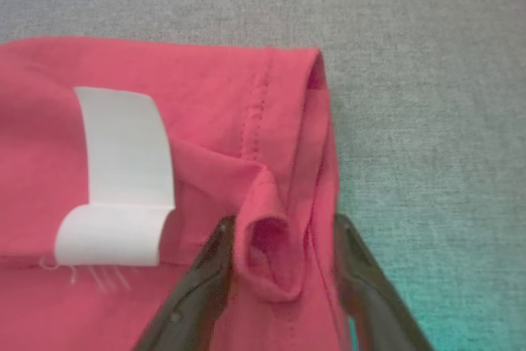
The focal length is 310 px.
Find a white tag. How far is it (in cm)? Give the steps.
Pixel: (124, 175)
Edge pixels: (110, 264), (132, 92)
Apparent span = sqrt((132 - 110)^2 + (264 - 92)^2) = 173 px
Actual span: about 5.3 cm
Depth = focal length * actual span / apparent span = 310 * 5.3 / 173 = 9.5 cm
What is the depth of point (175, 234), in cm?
10.0
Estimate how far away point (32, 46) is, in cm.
11.0
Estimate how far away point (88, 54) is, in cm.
11.1
